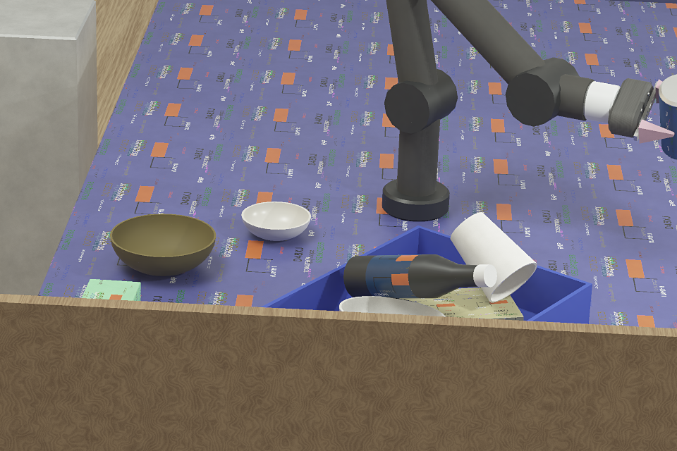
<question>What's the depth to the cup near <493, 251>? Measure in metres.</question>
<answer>Roughly 2.85 meters from the viewpoint.</answer>
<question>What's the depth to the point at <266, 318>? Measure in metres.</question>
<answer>Roughly 2.21 meters from the viewpoint.</answer>
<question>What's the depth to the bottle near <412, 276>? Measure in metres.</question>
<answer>Roughly 2.79 meters from the viewpoint.</answer>
